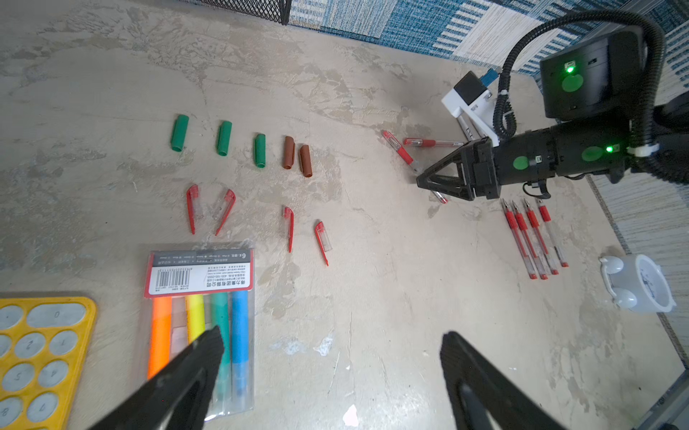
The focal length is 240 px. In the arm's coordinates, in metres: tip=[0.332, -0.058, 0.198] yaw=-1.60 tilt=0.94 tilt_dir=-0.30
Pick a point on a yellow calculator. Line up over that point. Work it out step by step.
Yellow calculator: at (46, 326)
Spot straight below the gripper: (275, 332)
Error right in the picture ~ -0.178 m
Error up in the picture ~ 0.007 m
Picture right, in the arm's axes = (cos(yaw), sin(yaw)) = (cos(-1.60), sin(-1.60)) = (-0.029, -1.000)
Picture up, in the arm's axes = (-sin(yaw), cos(yaw)) = (1.000, -0.029)
Move = error right * picture right + error up * picture up = -0.178 * (-0.029, -1.000) + 0.007 * (1.000, -0.029) = (0.012, 0.178) m
Goal = tip + move = (0.332, -0.058) + (0.012, 0.178) = (0.344, 0.120) m
Length of the move = sqrt(0.012**2 + 0.178**2) = 0.178 m
Lined up before moving (within 0.02 m)? 0.178 >= 0.02, so no
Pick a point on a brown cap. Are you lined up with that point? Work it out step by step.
Brown cap: at (305, 156)
Spot straight below the gripper: (275, 332)
Error right in the picture ~ 0.019 m
Error up in the picture ~ 0.202 m
Picture right, in the arm's axes = (cos(yaw), sin(yaw)) = (cos(-1.60), sin(-1.60)) = (-0.029, -1.000)
Picture up, in the arm's axes = (-sin(yaw), cos(yaw)) = (1.000, -0.029)
Move = error right * picture right + error up * picture up = 0.019 * (-0.029, -1.000) + 0.202 * (1.000, -0.029) = (0.201, -0.025) m
Goal = tip + move = (0.332, -0.058) + (0.201, -0.025) = (0.533, -0.083) m
Length of the move = sqrt(0.201**2 + (-0.025)**2) = 0.203 m
Lined up (within 0.02 m)? 0.203 >= 0.02, so no
